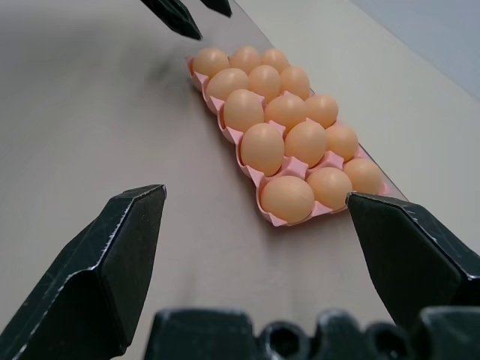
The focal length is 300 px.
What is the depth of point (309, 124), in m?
0.282
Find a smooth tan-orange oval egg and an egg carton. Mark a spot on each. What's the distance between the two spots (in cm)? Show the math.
Smooth tan-orange oval egg: pixel (287, 198), depth: about 22.6 cm
Egg carton: pixel (292, 166), depth: about 26.0 cm
Offset in the image plane: about 2.7 cm
Depth offset = 26.0 - 22.6 = 3.4 cm
Distance = sqrt(offset in the image plane^2 + depth offset^2) = sqrt(2.7^2 + 3.4^2) = 4.3 cm
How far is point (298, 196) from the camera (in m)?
0.226
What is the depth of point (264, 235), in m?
0.240
